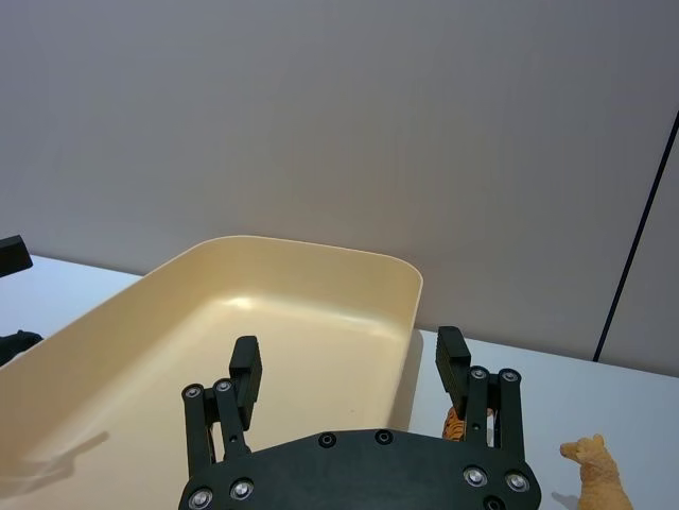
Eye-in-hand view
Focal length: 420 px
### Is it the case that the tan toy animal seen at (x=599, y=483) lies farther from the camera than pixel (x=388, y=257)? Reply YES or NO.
NO.

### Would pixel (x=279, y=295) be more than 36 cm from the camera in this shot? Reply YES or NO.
YES.

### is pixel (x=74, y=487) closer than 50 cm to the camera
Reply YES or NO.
YES.

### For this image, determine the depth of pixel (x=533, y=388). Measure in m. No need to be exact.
0.37 m.

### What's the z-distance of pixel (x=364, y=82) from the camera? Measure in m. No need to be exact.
0.36 m.

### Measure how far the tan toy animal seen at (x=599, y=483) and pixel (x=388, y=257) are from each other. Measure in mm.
244 mm.

